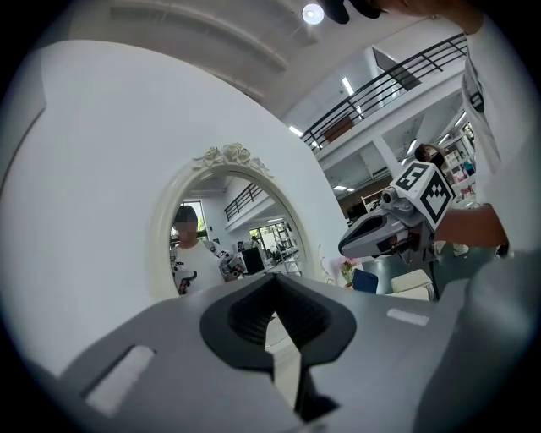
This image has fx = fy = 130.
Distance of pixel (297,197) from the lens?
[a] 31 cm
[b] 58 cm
[b] 58 cm

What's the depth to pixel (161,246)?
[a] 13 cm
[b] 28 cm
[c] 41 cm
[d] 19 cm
[d] 19 cm

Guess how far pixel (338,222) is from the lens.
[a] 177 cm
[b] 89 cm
[b] 89 cm

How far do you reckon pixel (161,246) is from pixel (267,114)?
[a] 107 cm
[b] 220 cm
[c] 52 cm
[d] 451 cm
[a] 107 cm

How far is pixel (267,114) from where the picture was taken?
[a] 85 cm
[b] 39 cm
[a] 85 cm

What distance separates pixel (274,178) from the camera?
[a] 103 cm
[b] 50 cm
[b] 50 cm

